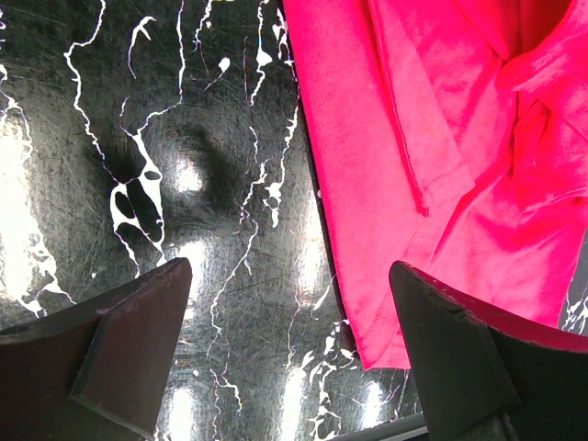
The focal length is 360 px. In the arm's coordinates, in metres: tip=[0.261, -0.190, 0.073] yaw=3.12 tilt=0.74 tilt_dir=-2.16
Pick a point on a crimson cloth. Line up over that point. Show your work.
Crimson cloth: pixel (446, 106)
Going straight down, the gripper lands at: (243, 231)
Offset right in the image ≈ 0.142 m
Offset up in the image ≈ 0.073 m
Image right, in the arm's axes = (cos(yaw), sin(yaw)) = (cos(3.12), sin(3.12)) = (-1.000, 0.022)
Image up, in the arm's axes = (-sin(yaw), cos(yaw)) = (-0.022, -1.000)
Move = offset right · image right + offset up · image up = 0.142 · (-1.000, 0.022) + 0.073 · (-0.022, -1.000) = (-0.144, -0.070) m
New position = tip + move = (0.261, -0.190) + (-0.144, -0.070) = (0.117, -0.260) m
Length of the move = √((-0.144)² + (-0.070)²) = 0.160 m
Lined up before the move (within 0.02 m)? 0.160 ≥ 0.02, so no
